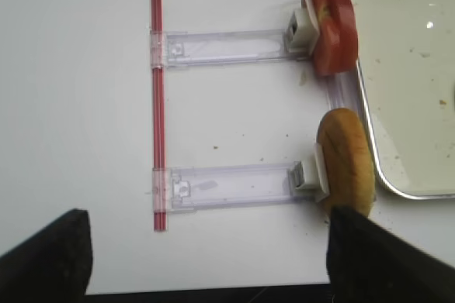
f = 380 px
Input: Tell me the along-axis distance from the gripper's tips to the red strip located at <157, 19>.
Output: 30.5 centimeters.
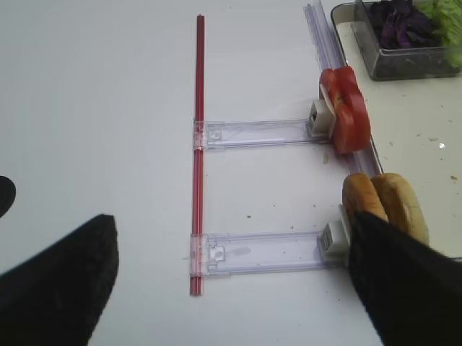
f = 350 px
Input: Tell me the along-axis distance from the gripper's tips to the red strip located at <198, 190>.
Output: 22.9 centimeters.
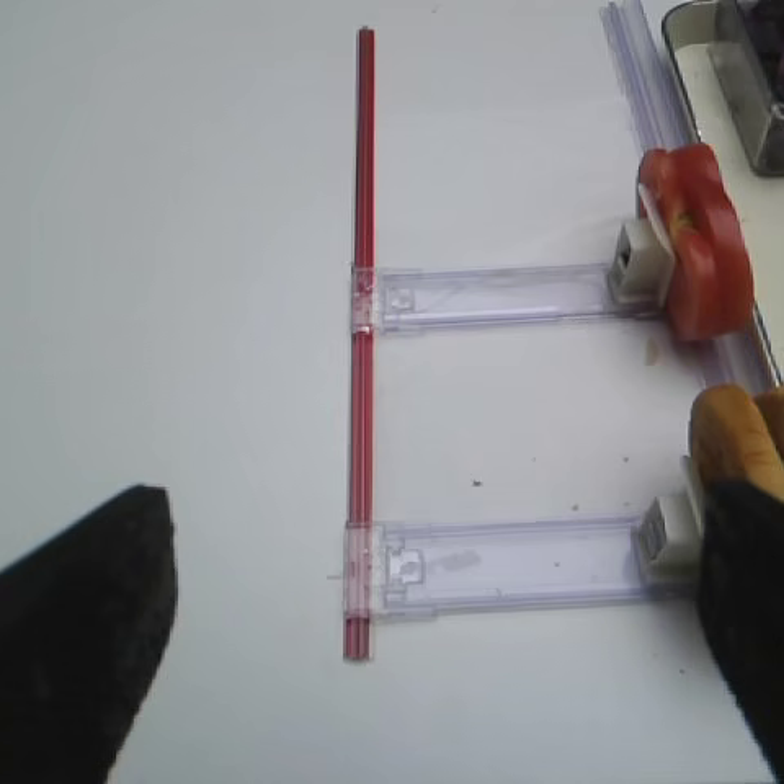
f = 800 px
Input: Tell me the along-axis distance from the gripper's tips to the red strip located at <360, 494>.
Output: 20.2 centimeters.
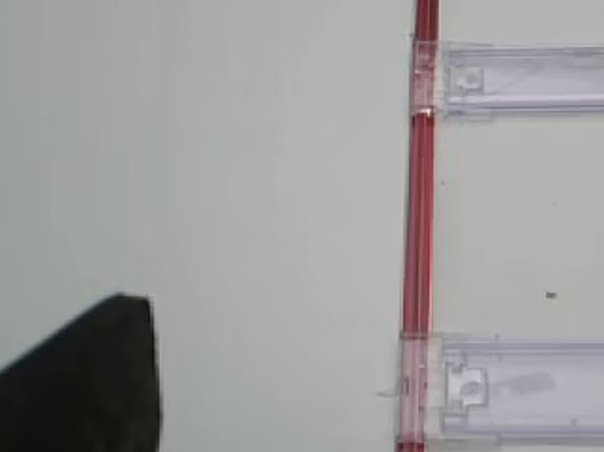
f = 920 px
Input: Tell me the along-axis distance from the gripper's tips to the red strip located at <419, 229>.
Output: 22.8 centimeters.
